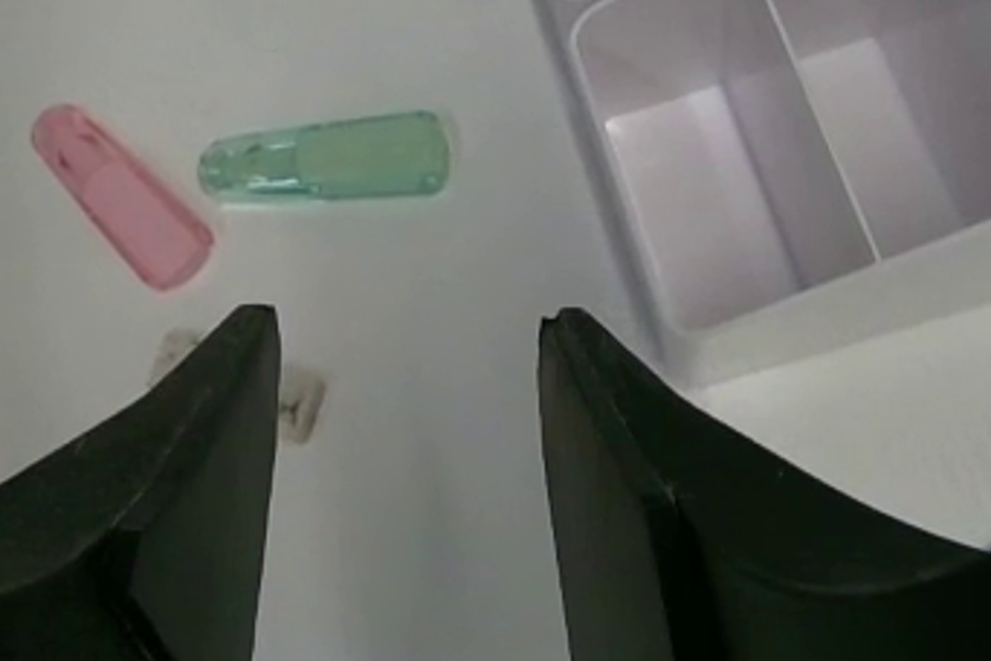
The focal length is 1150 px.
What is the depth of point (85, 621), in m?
0.065
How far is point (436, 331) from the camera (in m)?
0.358
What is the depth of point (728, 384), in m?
0.335
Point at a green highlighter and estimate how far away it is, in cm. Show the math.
Position in the image: (378, 158)
Endpoints: (201, 168), (449, 152)
Size in the image = √((449 - 201)² + (168 - 152)²) = 249 px
Actual size ≈ 8.6 cm
Distance = focal length · actual size / size in the image = 1150 · 8.6 / 249 = 39.7 cm
